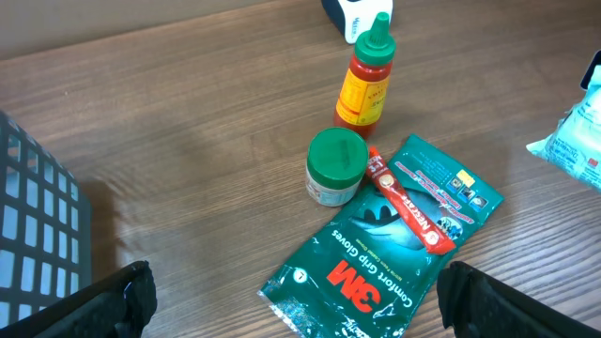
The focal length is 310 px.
When the green lid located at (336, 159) and the bottle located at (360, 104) are compared, the object closer to the robot's fingertips is the green lid.
The green pouch is, relative to the gripper in this image, on the right.
The vertical direction in the picture that takes the green lid to the green pouch is down.
